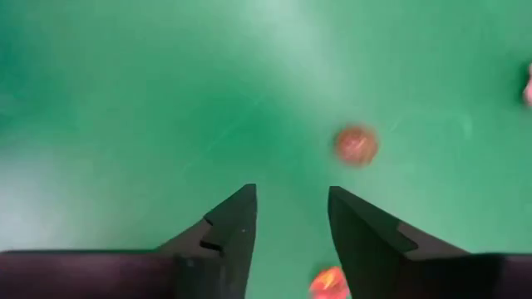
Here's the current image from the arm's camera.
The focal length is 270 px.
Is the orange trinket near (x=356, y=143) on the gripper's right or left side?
right
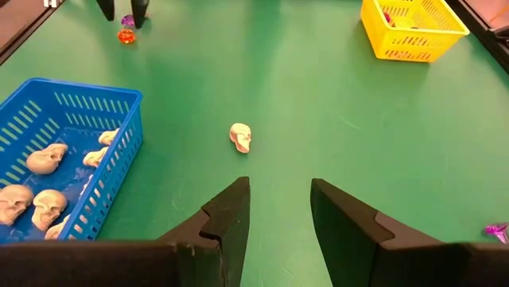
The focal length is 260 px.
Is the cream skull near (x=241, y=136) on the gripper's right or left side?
left
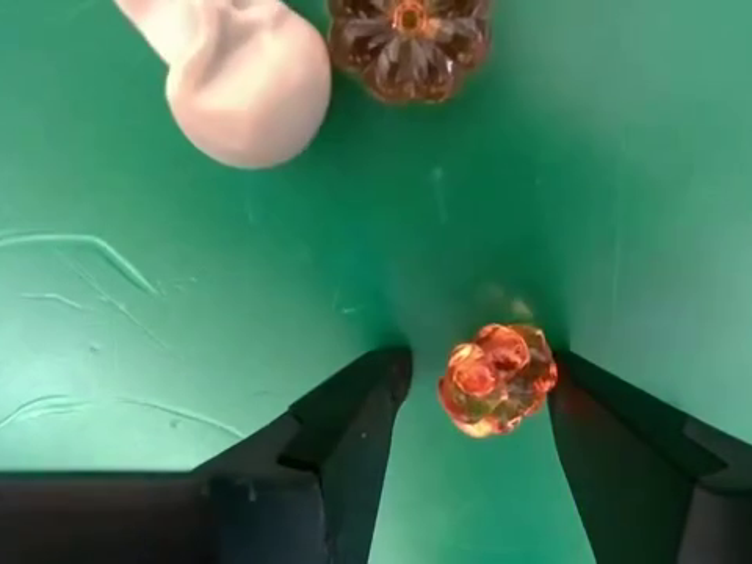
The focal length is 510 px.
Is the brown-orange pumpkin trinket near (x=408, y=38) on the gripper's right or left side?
left
